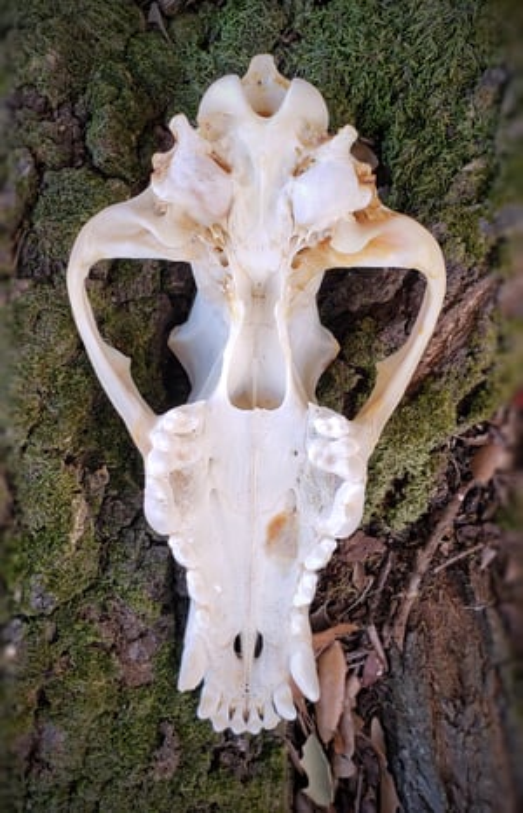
1. How wide should I open the fingers to get around the small twig at (426, 562)? [cm] Just the number.
0.5
2. Give me the width of the animal skull at (257, 375), please. [cm] Just the number.
8.9
3. what length is the small twig at (426, 562)
[cm] Just the number.
5.7
4. What length does the animal skull at (257, 375) have? [cm] Just the number.
19.2
